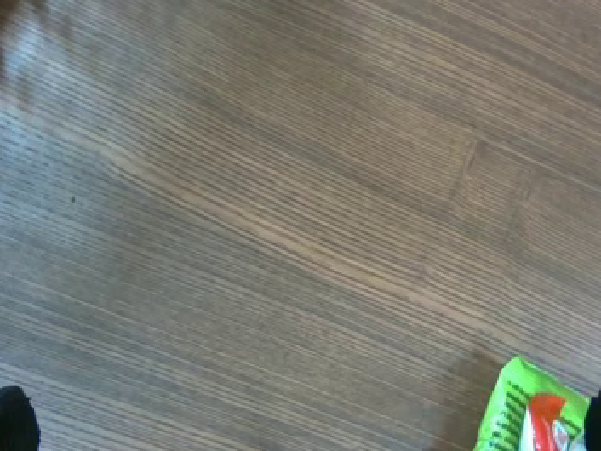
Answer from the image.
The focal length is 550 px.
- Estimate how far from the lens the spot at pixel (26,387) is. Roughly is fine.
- about 24 cm
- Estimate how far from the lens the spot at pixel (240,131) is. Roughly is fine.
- about 27 cm
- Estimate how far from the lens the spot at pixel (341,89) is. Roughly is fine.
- about 28 cm
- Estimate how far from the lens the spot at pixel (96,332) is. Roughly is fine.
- about 25 cm
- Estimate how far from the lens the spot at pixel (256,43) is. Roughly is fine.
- about 27 cm
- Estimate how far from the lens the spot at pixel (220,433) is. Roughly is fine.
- about 25 cm
